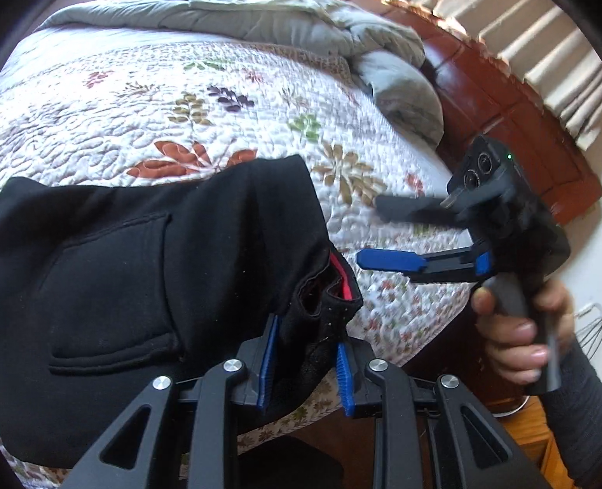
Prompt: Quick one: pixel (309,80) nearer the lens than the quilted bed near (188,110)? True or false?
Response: false

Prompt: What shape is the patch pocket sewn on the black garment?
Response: Roughly rectangular

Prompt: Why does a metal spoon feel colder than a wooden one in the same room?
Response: Metal conducts heat away from your hand faster than wood does.

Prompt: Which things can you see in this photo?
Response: There is a bed with a floral quilt, a black garment, gripper fingers with blue tips, and a hand holding another gripper device.

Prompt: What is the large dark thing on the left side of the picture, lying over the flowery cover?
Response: A black piece of clothing

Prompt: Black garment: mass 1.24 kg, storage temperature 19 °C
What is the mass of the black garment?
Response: 1.24 kg

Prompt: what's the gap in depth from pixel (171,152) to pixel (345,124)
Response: Close to 218 millimeters.

